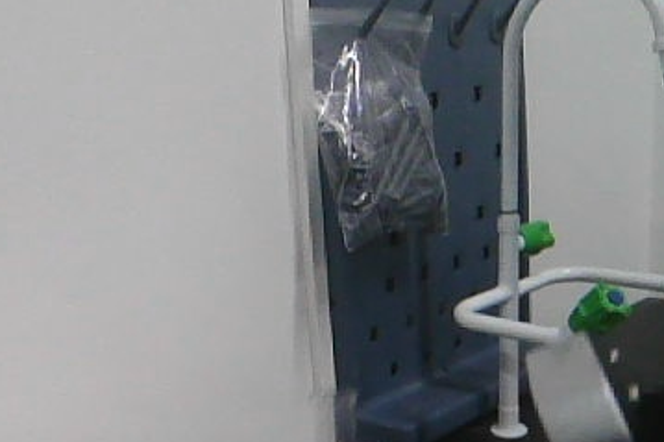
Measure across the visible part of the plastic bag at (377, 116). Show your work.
Actual span ~ 22.9 cm
Edge pixels: (370, 33), (388, 232)
Apparent span = sqrt((388 - 370)**2 + (232 - 33)**2) = 200 px
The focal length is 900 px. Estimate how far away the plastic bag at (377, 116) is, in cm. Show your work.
Depth = focal length * actual span / apparent span = 900 * 22.9 / 200 = 103.0 cm
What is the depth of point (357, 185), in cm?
99.5
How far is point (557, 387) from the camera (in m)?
0.365
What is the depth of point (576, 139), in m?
1.421
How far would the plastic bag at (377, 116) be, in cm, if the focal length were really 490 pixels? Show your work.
Depth = focal length * actual span / apparent span = 490 * 22.9 / 200 = 56.1 cm
